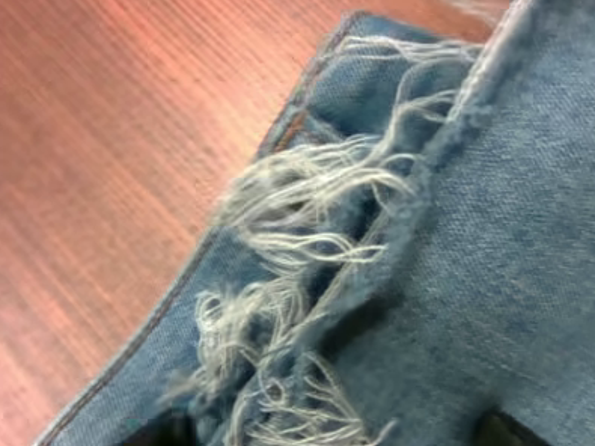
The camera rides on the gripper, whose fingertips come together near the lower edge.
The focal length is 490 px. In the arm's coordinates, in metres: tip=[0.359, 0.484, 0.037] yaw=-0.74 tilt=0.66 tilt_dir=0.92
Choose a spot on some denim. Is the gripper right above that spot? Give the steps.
Denim: pixel (576, 287)
Spot straight below the gripper: (334, 434)
Error right in the image ~ 0.047 m
Error up in the image ~ 0.028 m
Image right, in the arm's axes = (cos(yaw), sin(yaw)) = (cos(-0.74), sin(-0.74)) = (0.738, -0.674)
Image up, in the arm's axes = (-sin(yaw), cos(yaw)) = (0.674, 0.738)
Move = error right * image right + error up * image up = 0.047 * (0.738, -0.674) + 0.028 * (0.674, 0.738) = (0.054, -0.011) m
Goal = tip + move = (0.359, 0.484) + (0.054, -0.011) = (0.413, 0.473) m
Length of the move = sqrt(0.054**2 + (-0.011)**2) = 0.055 m
Lined up (within 0.02 m)? 0.055 >= 0.02, so no
